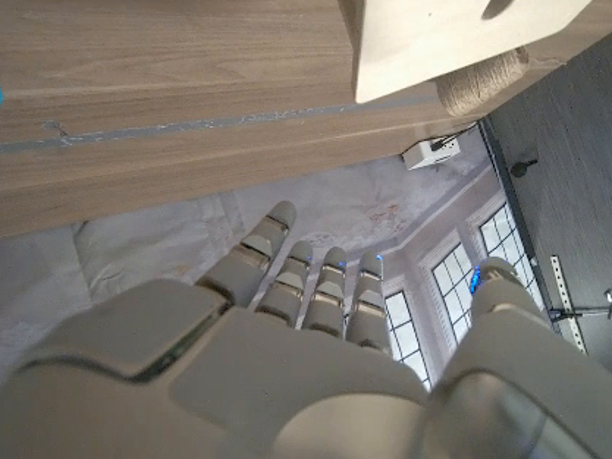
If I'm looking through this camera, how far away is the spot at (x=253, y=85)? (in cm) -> Estimated at 37.6 cm.
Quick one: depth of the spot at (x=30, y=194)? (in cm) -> Looks like 44.9 cm.
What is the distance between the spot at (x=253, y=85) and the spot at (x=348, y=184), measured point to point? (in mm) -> The distance is about 460 mm.
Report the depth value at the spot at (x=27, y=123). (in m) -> That's 0.328 m.
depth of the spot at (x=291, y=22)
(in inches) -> 12.0 in or so.
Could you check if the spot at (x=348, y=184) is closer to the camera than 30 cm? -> no
